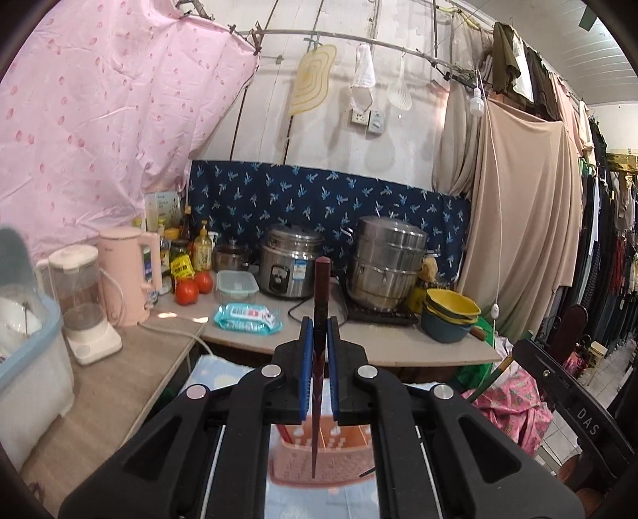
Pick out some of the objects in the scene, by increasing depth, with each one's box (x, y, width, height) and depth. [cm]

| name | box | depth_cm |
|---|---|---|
| pink plastic basket | [270, 416, 104, 71] | 25.1 |
| pink electric kettle | [97, 227, 65, 99] | 47.2 |
| blue wet wipes pack | [213, 303, 70, 32] | 68.0 |
| red tomato | [175, 279, 24, 26] | 72.7 |
| clear plastic container | [216, 270, 43, 34] | 80.4 |
| stainless steel steamer pot | [343, 216, 84, 96] | 80.8 |
| red tomato | [194, 271, 19, 23] | 82.8 |
| yellow cutting board | [288, 45, 49, 70] | 87.2 |
| silver rice cooker | [258, 224, 65, 75] | 88.3 |
| yellow plastic basin | [426, 289, 55, 30] | 89.8 |

